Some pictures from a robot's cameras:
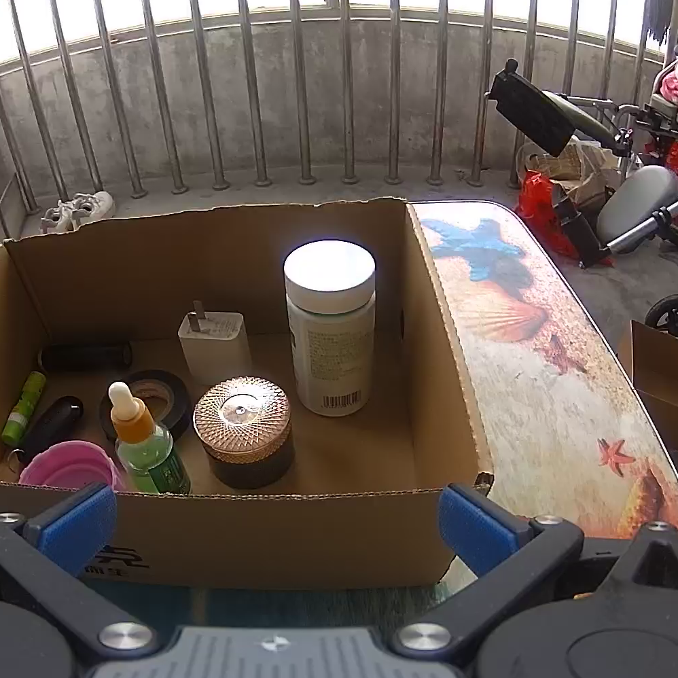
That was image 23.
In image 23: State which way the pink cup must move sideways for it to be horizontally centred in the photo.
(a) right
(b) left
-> a
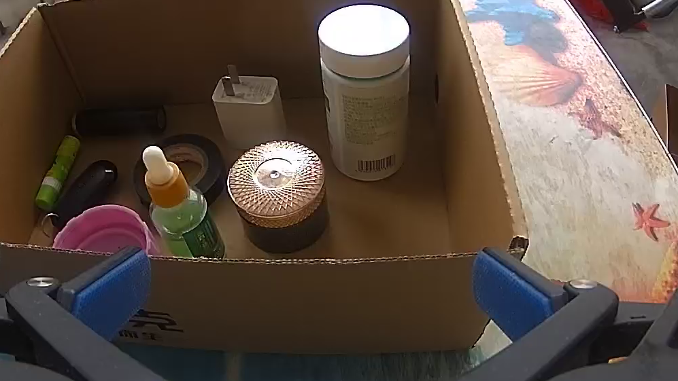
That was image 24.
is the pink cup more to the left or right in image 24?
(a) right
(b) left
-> b
